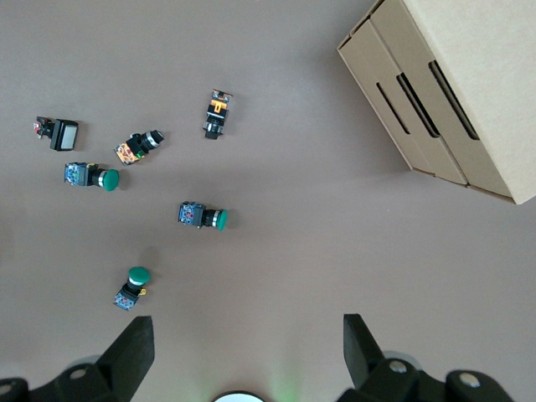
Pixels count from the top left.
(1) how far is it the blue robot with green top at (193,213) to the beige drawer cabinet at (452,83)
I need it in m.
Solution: Around 0.413 m.
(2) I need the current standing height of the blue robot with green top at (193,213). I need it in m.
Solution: Around 0.030 m.
